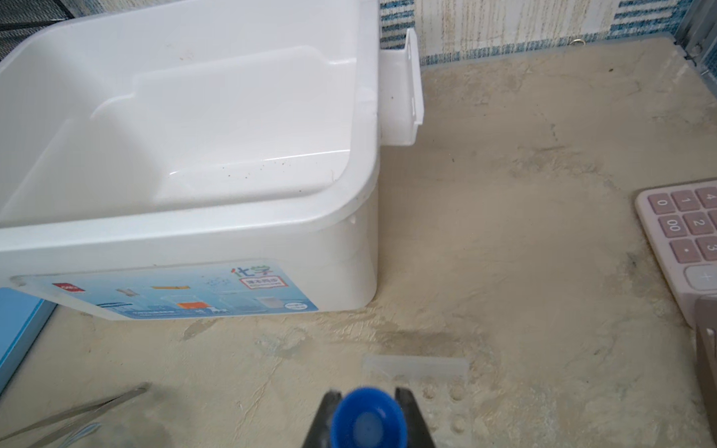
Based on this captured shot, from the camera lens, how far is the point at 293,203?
14.8 cm

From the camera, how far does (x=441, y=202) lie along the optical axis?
342 millimetres

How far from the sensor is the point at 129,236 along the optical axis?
159 mm

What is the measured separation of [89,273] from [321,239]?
16.4 cm

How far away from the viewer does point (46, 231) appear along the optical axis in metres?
0.171

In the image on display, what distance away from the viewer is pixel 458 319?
279 millimetres

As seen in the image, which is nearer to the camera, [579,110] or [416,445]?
[416,445]

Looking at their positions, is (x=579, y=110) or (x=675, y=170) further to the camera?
(x=579, y=110)

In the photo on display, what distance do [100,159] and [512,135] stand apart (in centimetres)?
43.8

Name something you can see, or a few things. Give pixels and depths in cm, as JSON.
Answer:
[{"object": "blue-capped test tube", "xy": [368, 433], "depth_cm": 6.9}]

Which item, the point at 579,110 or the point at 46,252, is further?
the point at 579,110

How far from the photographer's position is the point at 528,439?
0.749 feet

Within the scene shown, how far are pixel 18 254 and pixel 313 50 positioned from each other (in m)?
0.252

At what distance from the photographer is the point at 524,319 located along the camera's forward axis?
0.269 m

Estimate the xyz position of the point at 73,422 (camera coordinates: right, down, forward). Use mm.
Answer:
(-247, 161, 300)

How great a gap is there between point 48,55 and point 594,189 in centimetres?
52.4

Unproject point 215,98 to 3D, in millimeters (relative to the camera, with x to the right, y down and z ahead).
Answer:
(-148, -122, 356)

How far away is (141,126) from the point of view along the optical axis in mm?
384
